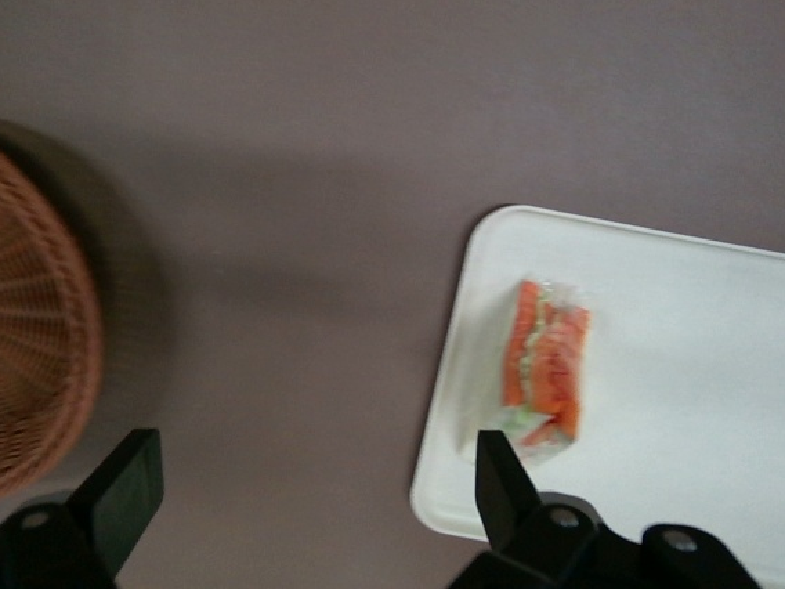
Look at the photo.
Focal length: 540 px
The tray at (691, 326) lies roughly 0.33 meters from the fingertips.
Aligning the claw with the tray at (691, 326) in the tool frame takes 0.25 meters right and 0.03 meters down.
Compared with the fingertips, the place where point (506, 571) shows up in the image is lower.
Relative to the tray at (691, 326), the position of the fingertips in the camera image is lower.
